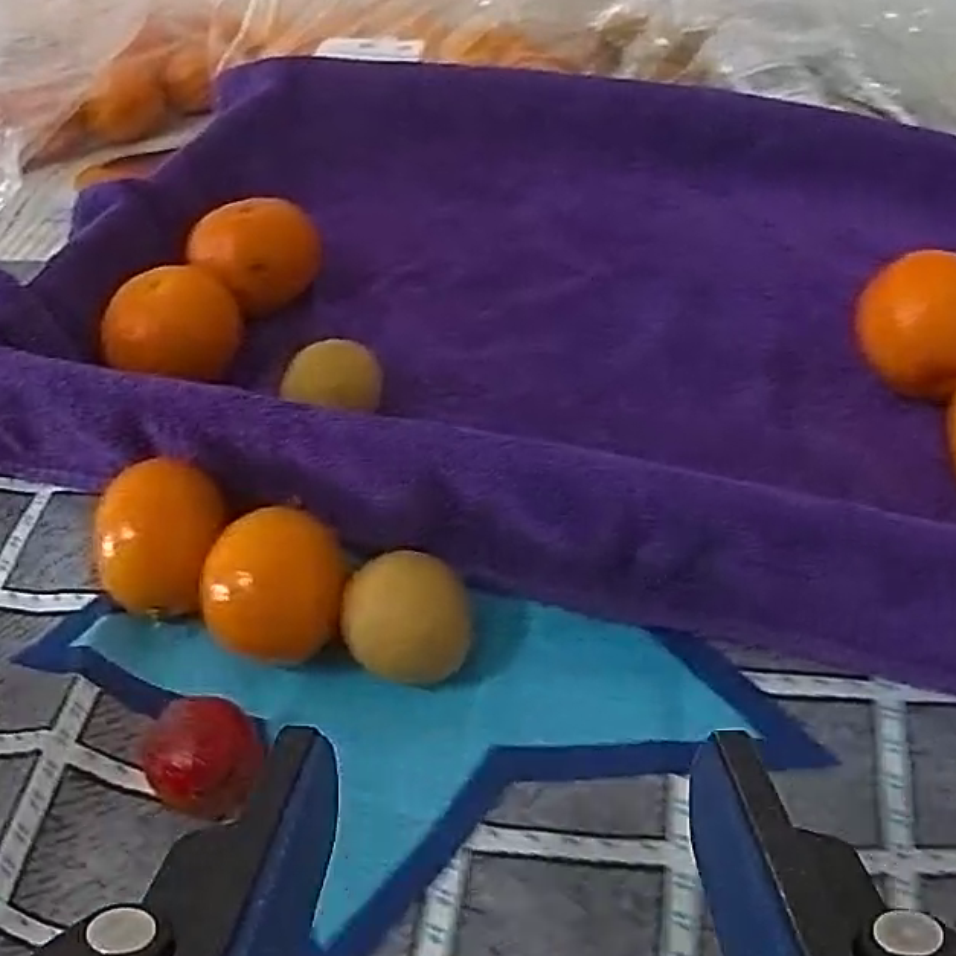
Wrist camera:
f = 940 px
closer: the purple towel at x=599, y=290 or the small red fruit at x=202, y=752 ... the small red fruit
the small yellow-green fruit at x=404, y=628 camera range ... 18.0 cm
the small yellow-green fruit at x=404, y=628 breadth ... 2.5 cm
